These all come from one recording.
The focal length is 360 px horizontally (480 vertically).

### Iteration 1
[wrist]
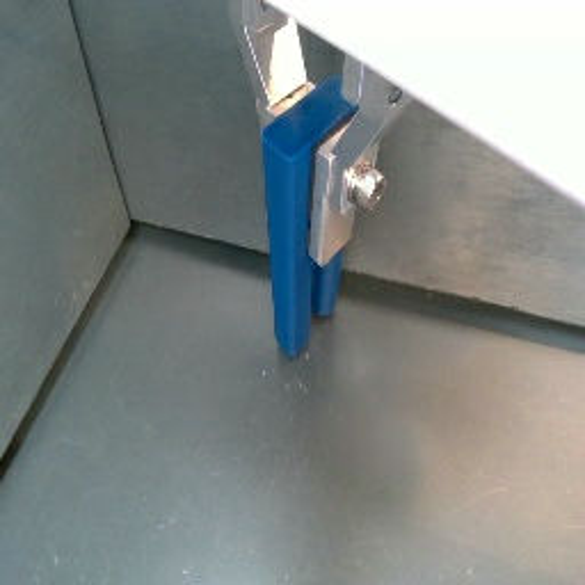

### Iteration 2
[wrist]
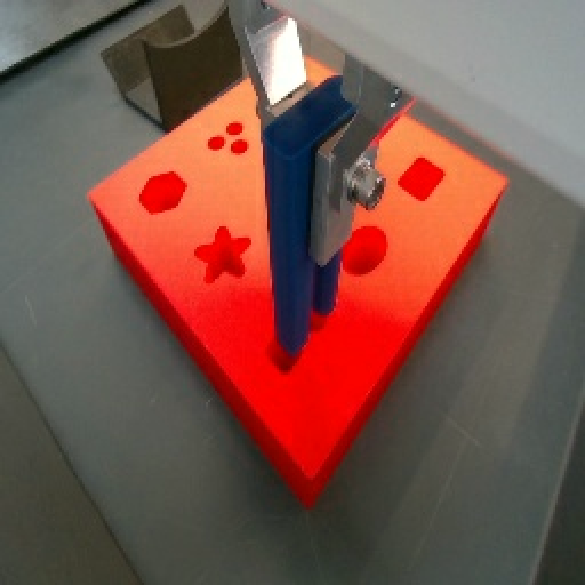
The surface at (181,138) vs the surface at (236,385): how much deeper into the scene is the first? Around 4.0in deeper.
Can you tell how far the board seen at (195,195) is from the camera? Depth: 10.5in.
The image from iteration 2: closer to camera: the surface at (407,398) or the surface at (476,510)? The surface at (476,510) sits closer.
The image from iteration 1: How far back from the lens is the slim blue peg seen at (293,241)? 5.5in.
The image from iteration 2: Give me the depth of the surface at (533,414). The camera is 9.3in from the surface at (533,414).
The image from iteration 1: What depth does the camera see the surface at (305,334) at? Roughly 7.5in.
